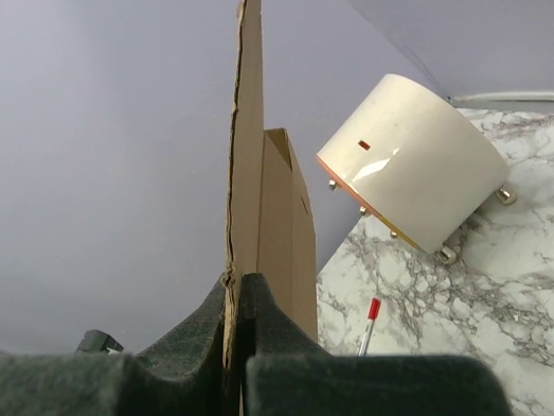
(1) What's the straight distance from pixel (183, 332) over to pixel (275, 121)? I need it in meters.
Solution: 0.844 meters
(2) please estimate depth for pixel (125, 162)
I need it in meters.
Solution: 0.848 meters
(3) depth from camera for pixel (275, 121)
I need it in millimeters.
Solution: 905 millimeters
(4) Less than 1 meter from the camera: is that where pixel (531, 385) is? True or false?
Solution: true
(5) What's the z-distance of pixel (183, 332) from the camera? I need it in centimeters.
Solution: 8.7 centimeters
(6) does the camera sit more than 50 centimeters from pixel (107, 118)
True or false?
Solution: true
